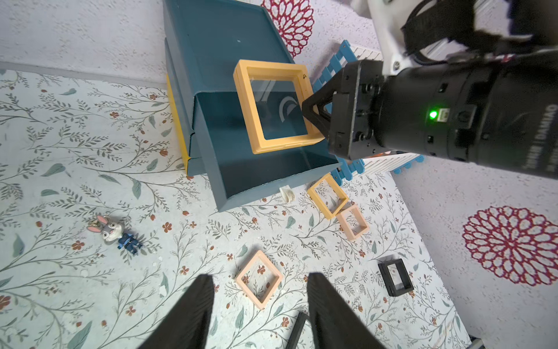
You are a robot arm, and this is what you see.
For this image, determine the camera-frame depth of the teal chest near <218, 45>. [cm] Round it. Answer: 28 centimeters.
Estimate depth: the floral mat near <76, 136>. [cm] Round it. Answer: 36 centimeters.
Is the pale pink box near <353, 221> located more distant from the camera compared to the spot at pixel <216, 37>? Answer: Yes.
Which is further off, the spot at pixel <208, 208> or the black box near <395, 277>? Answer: The black box near <395, 277>.
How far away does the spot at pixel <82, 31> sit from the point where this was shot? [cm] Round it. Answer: 38 centimeters.
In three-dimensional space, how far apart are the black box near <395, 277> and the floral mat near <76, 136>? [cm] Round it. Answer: 79 centimeters.
